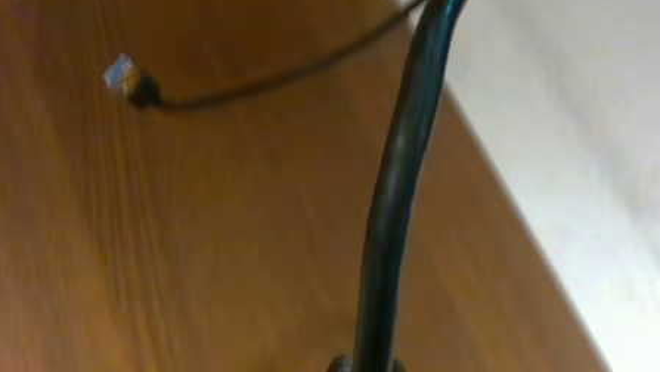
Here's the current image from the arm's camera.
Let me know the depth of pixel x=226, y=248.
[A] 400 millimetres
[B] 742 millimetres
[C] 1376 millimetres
A

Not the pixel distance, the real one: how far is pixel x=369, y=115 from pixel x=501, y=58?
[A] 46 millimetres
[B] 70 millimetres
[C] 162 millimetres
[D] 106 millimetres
C

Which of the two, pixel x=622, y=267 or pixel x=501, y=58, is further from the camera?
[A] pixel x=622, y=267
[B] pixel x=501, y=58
B

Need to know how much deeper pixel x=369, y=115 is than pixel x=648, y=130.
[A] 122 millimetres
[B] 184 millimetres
A

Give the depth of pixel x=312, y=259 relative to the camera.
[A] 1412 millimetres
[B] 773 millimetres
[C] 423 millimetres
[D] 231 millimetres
C

